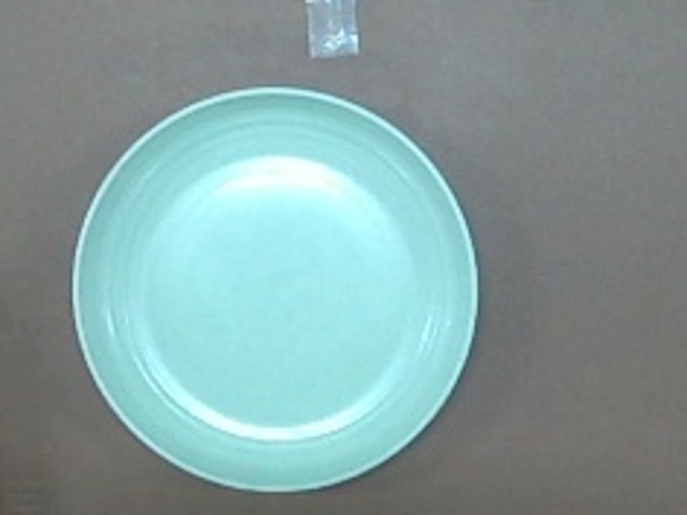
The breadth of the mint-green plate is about 0.20 m.
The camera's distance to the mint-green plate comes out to 0.57 m.
